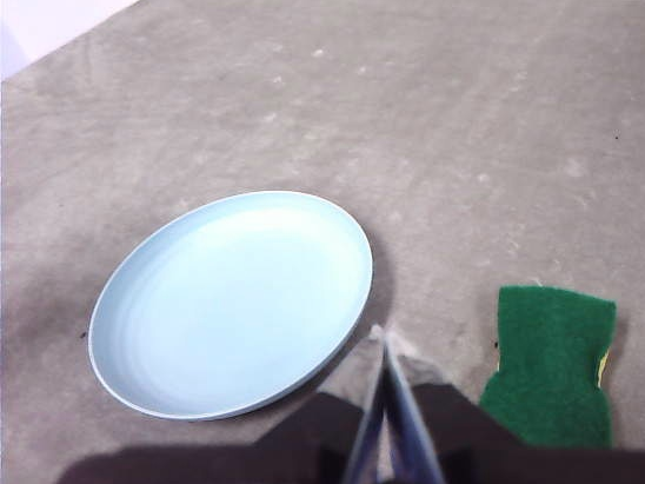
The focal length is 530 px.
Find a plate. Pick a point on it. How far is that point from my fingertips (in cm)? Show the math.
Where the fingertips would meet: at (385, 343), depth ≈ 13.4 cm
Plate: at (226, 310), depth ≈ 38.8 cm
Ahead = object depth - fingertip depth = 38.8 - 13.4 = 25.4 cm
Right of the fingertips ≈ -11.6 cm
Down from the fingertips ≈ 2.5 cm
Distance = √(ahead² + right² + down²) = √(25.4² + (-11.6)² + 2.5²) = 28.0 cm
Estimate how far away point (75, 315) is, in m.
0.414
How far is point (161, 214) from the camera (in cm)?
48.6
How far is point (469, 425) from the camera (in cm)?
8.5
